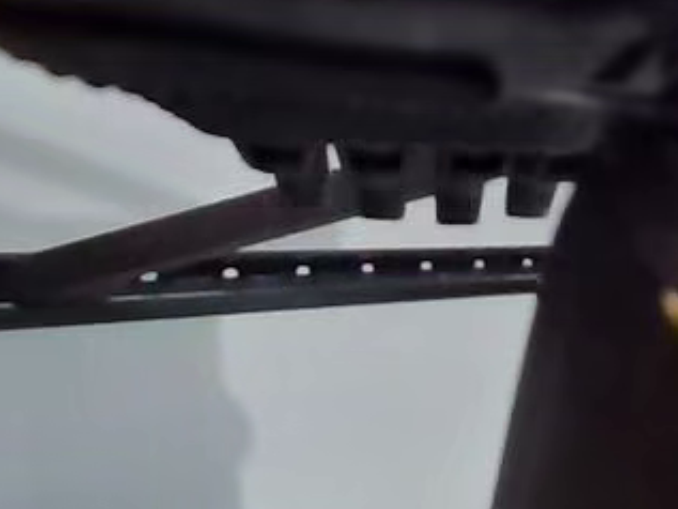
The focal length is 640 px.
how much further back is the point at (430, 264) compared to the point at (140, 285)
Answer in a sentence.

Compared with the point at (140, 285), the point at (430, 264) is farther from the lens by 8.8 centimetres.

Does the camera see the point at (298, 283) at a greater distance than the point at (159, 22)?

Yes.

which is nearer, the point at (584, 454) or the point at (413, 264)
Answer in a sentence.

When the point at (584, 454) and the point at (413, 264) are compared by distance to the camera, the closer is the point at (584, 454).

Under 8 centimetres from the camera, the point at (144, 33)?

Yes.

